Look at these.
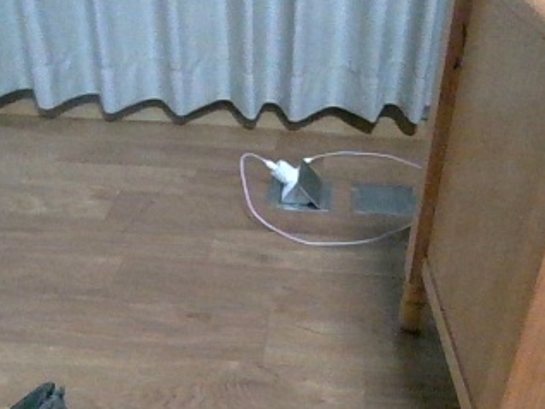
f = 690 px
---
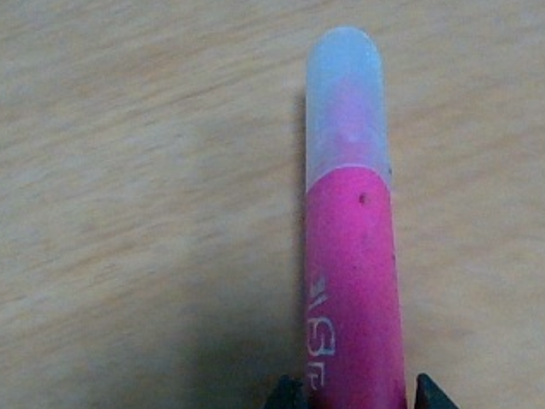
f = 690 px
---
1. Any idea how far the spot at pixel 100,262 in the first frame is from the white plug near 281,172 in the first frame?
407 millimetres
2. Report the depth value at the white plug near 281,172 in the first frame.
1335 millimetres
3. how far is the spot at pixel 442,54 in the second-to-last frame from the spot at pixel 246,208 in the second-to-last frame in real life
580 millimetres
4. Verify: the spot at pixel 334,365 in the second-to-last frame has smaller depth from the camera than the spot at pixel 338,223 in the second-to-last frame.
yes
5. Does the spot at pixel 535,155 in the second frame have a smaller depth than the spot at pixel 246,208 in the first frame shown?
yes
